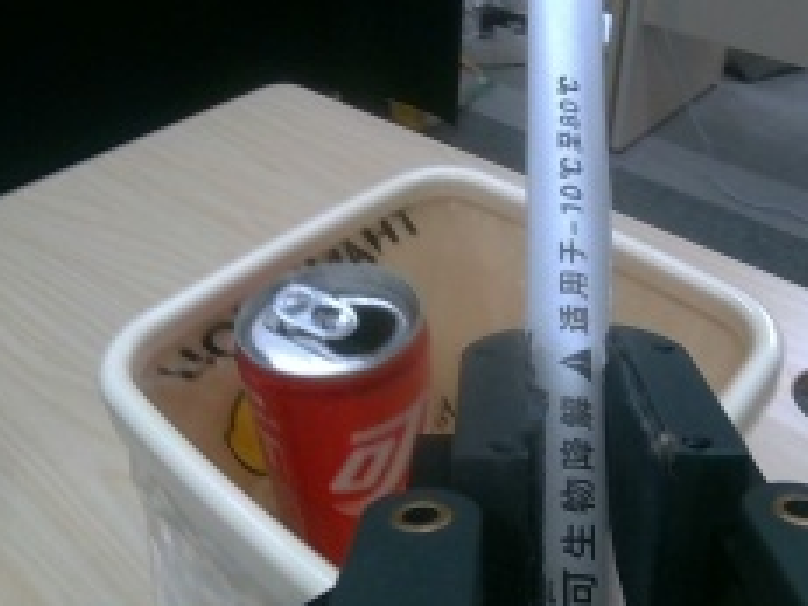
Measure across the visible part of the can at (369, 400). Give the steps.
Actual span ≈ 5.1 cm
Opposite edges: (263, 435), (429, 381)
Span in pixels = √((429 − 263)² + (435 − 381)²) = 175 px
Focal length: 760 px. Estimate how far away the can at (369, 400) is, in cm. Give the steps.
Distance from the camera = focal length × actual span ÷ span in pixels = 760 × 5.1 ÷ 175 = 22.1 cm
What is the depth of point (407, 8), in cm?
164.8
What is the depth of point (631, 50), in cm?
171.9
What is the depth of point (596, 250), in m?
0.11
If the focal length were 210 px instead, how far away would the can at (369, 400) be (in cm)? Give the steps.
Distance from the camera = focal length × actual span ÷ span in pixels = 210 × 5.1 ÷ 175 = 6.1 cm
